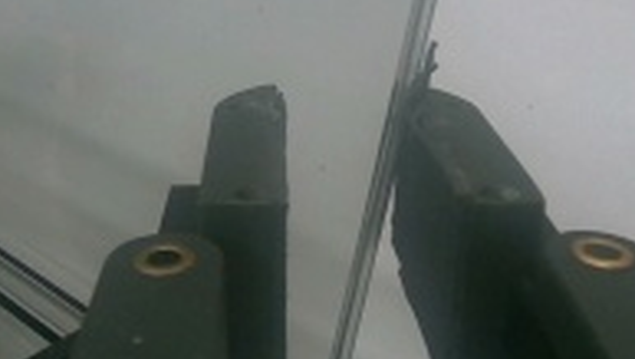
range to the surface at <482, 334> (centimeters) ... 8.0
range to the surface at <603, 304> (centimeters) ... 6.5
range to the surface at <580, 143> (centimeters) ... 19.1
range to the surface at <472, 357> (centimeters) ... 8.1
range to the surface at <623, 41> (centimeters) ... 21.2
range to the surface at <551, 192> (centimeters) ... 18.3
